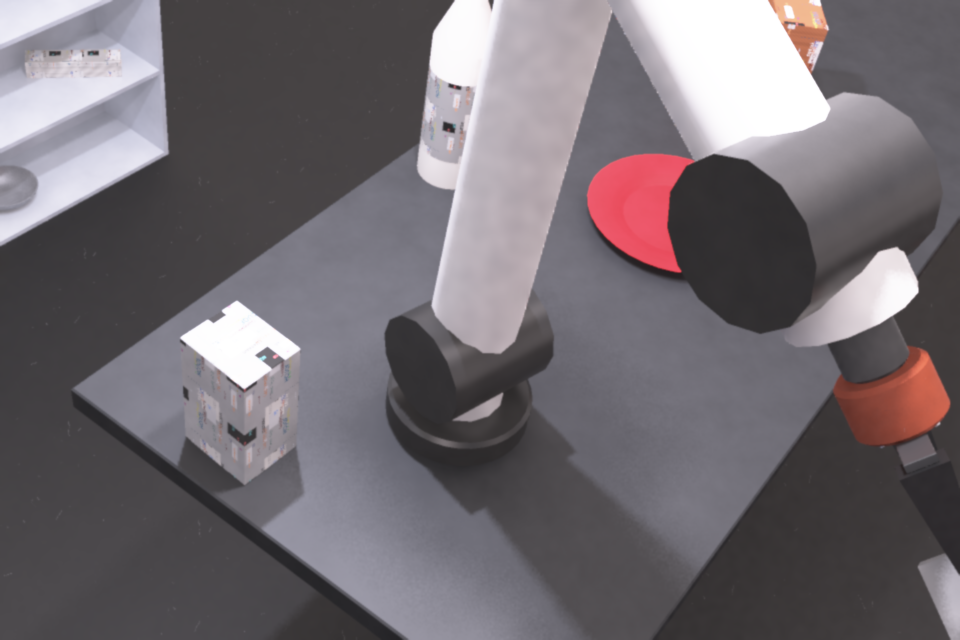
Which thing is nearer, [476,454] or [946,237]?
[476,454]

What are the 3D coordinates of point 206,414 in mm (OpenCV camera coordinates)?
(-248, 86, 1123)

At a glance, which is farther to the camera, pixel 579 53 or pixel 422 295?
pixel 422 295

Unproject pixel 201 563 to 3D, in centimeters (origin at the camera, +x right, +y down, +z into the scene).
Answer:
(-43.7, 38.2, 194.3)

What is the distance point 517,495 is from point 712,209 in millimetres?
532

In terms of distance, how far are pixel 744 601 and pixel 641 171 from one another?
2.765 feet

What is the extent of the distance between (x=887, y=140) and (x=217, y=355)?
59.9cm

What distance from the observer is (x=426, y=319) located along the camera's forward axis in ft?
3.662

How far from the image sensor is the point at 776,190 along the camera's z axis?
67.0 cm

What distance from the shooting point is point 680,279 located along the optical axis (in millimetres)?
1426

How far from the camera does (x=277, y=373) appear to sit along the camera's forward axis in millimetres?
1080

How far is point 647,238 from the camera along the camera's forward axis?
146.3 cm

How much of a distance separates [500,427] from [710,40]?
0.551 m

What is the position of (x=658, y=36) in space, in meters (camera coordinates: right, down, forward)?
(0.107, -0.170, 0.742)

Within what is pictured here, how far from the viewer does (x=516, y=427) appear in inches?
47.12

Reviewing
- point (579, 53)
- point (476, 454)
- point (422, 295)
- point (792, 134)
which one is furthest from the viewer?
point (422, 295)

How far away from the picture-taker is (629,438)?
1.250 m

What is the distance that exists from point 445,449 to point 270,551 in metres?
0.187

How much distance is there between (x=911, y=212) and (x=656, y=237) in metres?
0.754

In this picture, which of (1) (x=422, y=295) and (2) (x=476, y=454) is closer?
(2) (x=476, y=454)

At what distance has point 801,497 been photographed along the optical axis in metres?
2.196

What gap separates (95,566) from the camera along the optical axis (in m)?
1.914

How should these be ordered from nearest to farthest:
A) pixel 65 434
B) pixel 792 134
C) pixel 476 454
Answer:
pixel 792 134
pixel 476 454
pixel 65 434
